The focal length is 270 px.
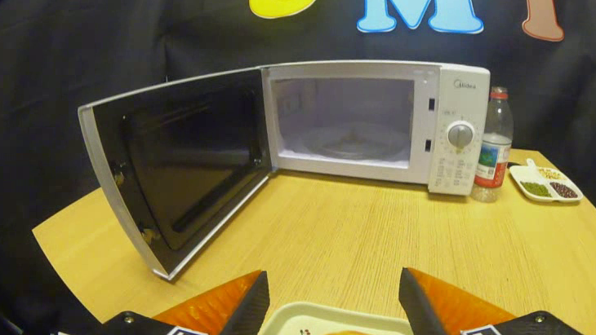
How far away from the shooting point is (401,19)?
1.894 feet

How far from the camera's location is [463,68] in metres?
0.300

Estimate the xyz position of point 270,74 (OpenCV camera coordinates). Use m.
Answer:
(-0.051, -0.182, 0.434)

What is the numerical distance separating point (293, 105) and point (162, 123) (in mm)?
257

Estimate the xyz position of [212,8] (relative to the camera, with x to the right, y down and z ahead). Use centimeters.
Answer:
(-35.5, -69.0, 81.4)

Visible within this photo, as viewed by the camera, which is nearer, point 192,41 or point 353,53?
point 353,53

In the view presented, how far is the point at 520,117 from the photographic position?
52.7cm

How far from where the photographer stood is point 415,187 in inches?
17.68

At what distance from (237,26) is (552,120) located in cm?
106.3

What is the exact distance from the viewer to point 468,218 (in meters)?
0.343

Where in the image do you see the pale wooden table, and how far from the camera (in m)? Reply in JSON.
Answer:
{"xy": [338, 233], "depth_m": 0.361}

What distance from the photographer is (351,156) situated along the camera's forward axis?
485mm

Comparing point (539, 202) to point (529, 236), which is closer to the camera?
point (529, 236)

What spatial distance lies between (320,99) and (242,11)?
0.643 meters

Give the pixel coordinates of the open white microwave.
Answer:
(379,123)

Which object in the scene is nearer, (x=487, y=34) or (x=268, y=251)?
(x=268, y=251)

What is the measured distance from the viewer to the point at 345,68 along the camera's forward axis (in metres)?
0.374

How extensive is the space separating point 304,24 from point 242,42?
239mm

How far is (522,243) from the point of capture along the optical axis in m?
0.259
